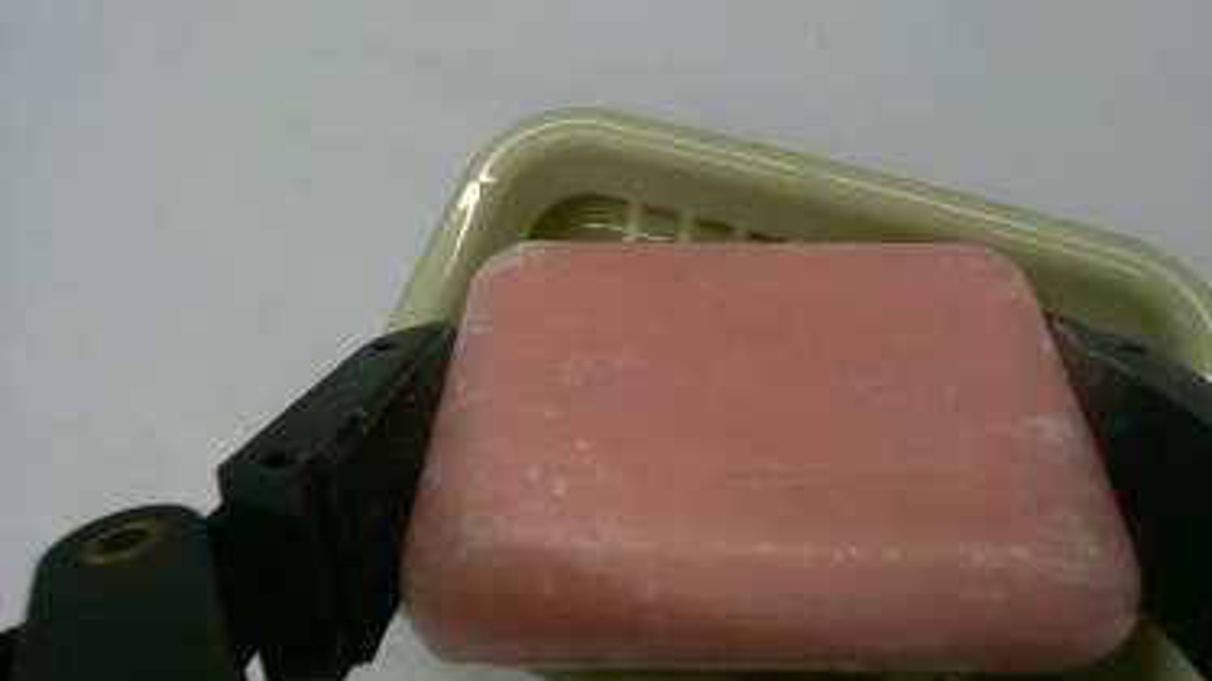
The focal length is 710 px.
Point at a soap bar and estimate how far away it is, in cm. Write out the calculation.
Location: (766, 475)
Edges: (429, 457), (1096, 457)
Size in pixels = 1096 − 429 = 667 px
Actual size ≈ 6.9 cm
Depth = focal length × actual size / size in pixels = 710 × 6.9 / 667 = 7.3 cm
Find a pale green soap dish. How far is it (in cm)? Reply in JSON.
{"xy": [588, 176], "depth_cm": 12.5}
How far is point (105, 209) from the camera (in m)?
0.163
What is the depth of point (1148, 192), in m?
0.142
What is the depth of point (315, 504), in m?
0.064
